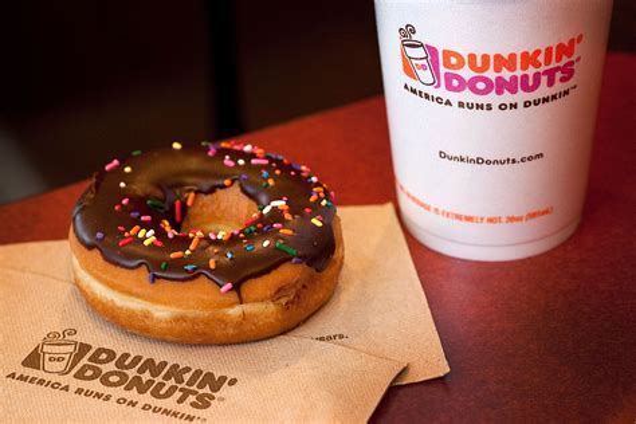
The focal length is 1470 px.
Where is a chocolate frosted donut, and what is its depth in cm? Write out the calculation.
Location: (207, 242)
Edge pixels: (70, 239), (341, 244)
Size in pixels = sqrt((341 - 70)^2 + (244 - 239)^2) = 271 px
Actual size ≈ 9.2 cm
Depth = focal length * actual size / size in pixels = 1470 * 9.2 / 271 = 49.9 cm
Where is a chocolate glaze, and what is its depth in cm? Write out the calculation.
Location: (204, 179)
Edge pixels: (75, 208), (330, 219)
Size in pixels = sqrt((330 - 75)^2 + (219 - 208)^2) = 255 px
Actual size ≈ 8.9 cm
Depth = focal length * actual size / size in pixels = 1470 * 8.9 / 255 = 51.3 cm
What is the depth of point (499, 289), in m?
0.523
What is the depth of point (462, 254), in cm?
53.8
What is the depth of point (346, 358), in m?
0.486
